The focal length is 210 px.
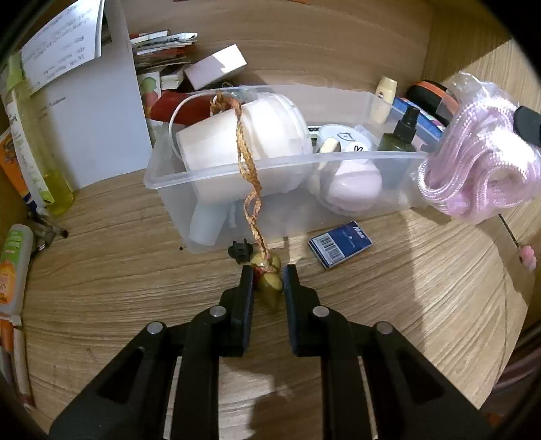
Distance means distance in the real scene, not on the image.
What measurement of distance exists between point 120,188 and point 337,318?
0.239 m

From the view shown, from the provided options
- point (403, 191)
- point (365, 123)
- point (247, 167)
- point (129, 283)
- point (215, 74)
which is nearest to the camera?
point (247, 167)

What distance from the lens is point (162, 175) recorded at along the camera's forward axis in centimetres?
9.6

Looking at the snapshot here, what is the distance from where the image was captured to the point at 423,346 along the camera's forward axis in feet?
0.329

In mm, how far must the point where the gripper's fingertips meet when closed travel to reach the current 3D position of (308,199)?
53

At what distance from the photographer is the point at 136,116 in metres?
0.164

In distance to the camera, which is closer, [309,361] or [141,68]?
[309,361]

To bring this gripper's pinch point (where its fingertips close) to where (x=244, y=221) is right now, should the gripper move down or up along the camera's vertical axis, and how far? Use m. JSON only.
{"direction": "up", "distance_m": 0.033}

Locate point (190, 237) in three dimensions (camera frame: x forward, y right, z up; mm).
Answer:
(129, -52, -12)

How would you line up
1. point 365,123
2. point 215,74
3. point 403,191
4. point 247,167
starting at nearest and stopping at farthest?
1. point 247,167
2. point 403,191
3. point 215,74
4. point 365,123

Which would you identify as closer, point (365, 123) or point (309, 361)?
point (309, 361)

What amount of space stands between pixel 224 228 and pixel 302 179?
5.8 centimetres

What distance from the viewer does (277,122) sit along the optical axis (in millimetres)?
103

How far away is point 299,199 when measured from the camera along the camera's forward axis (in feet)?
0.421

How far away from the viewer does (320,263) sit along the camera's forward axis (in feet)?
0.482

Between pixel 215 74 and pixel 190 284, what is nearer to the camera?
pixel 190 284

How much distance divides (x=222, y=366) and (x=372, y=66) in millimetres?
496

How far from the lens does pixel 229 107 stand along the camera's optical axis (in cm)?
13.6

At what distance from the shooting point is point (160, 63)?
0.487 feet

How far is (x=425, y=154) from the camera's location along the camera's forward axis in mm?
126

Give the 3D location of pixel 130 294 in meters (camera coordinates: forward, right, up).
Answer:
(0.118, -0.101, -0.054)

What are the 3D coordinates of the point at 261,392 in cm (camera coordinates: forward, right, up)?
(8.7, -0.5, -9.8)

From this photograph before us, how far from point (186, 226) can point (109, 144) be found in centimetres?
16.6

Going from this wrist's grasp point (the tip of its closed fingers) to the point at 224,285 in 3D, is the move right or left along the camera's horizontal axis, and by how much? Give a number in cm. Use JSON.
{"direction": "left", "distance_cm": 3.1}

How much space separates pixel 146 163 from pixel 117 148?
0.043m

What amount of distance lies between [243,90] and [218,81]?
0.166 ft

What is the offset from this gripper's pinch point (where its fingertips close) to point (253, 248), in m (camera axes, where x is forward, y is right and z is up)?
(0.019, -0.012, 0.013)
